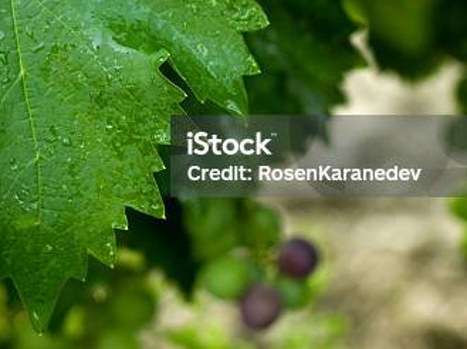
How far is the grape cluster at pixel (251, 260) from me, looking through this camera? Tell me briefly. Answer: Its depth is about 53.7cm.
